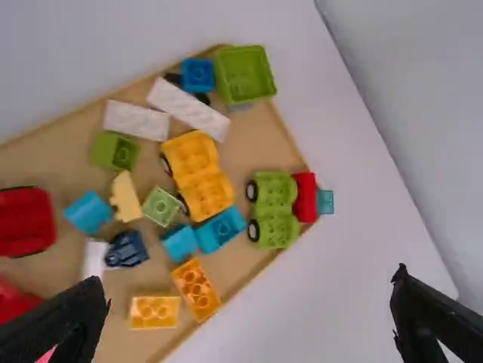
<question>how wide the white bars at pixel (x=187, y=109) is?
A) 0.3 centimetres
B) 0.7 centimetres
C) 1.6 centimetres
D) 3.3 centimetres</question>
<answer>D</answer>
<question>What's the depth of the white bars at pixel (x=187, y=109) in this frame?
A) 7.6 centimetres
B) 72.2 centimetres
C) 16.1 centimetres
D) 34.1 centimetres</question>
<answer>D</answer>
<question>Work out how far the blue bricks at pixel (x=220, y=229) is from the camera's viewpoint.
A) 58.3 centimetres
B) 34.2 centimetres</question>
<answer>B</answer>
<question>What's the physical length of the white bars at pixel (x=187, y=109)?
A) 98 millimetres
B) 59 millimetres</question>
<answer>A</answer>
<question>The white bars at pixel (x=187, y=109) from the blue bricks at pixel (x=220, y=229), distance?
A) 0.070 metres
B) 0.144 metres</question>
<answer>B</answer>
